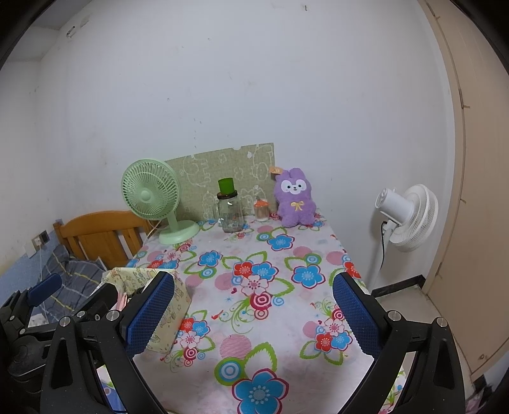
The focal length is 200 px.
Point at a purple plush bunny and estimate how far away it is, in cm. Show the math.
Location: (292, 189)
Opposite edges: (277, 201), (311, 194)
Size in pixels = sqrt((311 - 277)^2 + (201 - 194)^2) = 35 px
True size: about 12.2 cm
Depth = focal length * true size / size in pixels = 200 * 12.2 / 35 = 69.7 cm
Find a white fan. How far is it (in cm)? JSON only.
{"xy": [412, 213], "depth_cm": 57.6}
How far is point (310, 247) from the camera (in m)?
0.55
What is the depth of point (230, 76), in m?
0.59
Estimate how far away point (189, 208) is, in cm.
82.7
